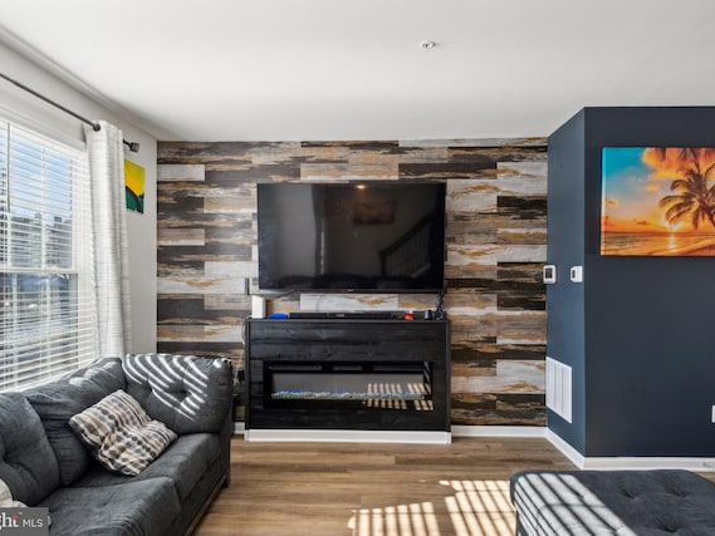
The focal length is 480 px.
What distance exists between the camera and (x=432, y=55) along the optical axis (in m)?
2.72

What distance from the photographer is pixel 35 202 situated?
2.97 m

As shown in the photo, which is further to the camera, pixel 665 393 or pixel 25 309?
pixel 665 393

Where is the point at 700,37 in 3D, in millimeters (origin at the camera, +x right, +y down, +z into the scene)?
(1781, -1200, 2481)

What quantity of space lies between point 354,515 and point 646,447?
223cm

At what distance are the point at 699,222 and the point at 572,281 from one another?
94 cm

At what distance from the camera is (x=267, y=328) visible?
4.16m

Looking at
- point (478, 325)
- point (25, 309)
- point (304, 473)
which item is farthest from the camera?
point (478, 325)

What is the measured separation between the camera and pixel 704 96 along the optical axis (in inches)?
130

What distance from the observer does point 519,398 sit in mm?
4299

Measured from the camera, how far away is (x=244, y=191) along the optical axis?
446cm

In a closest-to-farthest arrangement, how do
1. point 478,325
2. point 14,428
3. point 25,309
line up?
point 14,428 < point 25,309 < point 478,325

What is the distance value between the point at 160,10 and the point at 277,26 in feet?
1.79

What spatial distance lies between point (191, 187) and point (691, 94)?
4.05 metres

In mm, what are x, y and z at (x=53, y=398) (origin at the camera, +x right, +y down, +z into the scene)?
(-1472, 633, 2352)

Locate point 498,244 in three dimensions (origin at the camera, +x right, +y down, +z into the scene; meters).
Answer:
(1.27, -0.22, 4.32)

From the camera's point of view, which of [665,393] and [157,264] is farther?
[157,264]

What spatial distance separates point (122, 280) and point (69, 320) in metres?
0.43

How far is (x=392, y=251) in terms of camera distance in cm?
418

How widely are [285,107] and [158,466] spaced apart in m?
2.52

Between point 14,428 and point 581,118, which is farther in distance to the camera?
point 581,118

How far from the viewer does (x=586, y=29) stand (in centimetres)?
240

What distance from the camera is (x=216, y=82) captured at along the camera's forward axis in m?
3.14
